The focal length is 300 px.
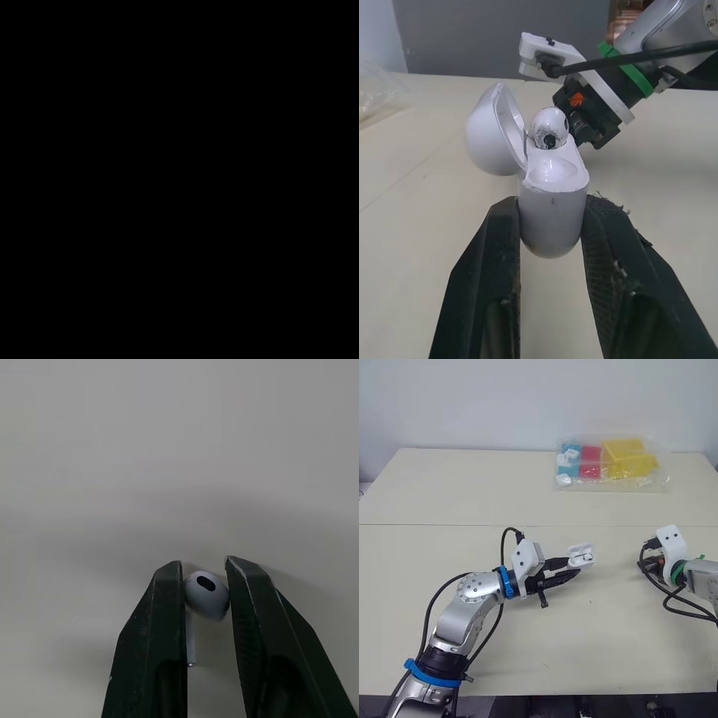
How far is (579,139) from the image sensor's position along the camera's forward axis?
0.240 m

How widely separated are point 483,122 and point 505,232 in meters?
0.031

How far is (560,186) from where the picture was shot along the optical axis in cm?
7.8

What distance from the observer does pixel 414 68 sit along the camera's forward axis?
835 millimetres

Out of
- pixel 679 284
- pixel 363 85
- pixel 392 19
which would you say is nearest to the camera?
pixel 679 284

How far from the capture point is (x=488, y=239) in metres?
0.070

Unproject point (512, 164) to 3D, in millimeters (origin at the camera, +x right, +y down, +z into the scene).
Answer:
(-7, -4, 84)

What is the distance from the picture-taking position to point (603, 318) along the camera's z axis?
0.232 feet

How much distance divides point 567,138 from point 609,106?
14.6 centimetres

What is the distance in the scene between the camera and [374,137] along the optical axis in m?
0.403

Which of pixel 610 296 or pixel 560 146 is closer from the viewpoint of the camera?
pixel 610 296

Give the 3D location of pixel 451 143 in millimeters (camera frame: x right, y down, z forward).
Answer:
(-115, -48, 383)

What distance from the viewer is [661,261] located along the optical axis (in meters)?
0.066

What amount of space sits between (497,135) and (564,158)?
0.068 feet

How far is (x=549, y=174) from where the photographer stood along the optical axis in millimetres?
81

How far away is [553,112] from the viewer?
0.093m

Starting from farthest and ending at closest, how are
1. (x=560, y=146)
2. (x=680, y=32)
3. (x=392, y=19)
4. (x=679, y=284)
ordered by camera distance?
(x=392, y=19), (x=680, y=32), (x=560, y=146), (x=679, y=284)

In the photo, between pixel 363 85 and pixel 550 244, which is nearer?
pixel 550 244

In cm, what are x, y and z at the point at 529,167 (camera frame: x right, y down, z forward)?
(-0.3, -0.3, 8.4)

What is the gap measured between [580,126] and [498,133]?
163 millimetres

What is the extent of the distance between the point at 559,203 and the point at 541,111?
33mm
